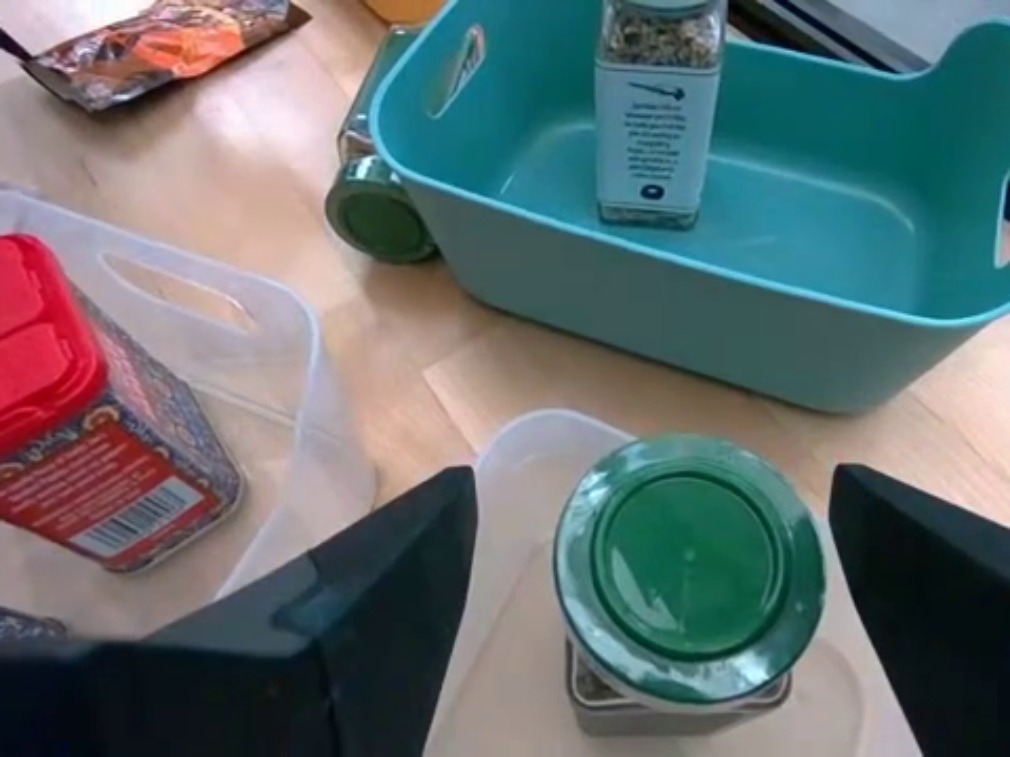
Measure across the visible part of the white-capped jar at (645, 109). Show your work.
Physical size ~ 4.2 cm
Opposite edges: (597, 105), (714, 116)
Size in pixels = sqrt((714 - 597)**2 + (116 - 105)**2) = 118 px
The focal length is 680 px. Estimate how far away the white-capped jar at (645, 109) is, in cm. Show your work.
Distance from the camera = focal length * physical size / size in pixels = 680 * 4.2 / 118 = 24.2 cm
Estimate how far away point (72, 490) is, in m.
0.178
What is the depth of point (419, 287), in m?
0.284
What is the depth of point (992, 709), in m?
0.070
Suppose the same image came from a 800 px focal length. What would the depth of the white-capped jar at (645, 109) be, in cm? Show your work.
Distance from the camera = focal length * physical size / size in pixels = 800 * 4.2 / 118 = 28.5 cm
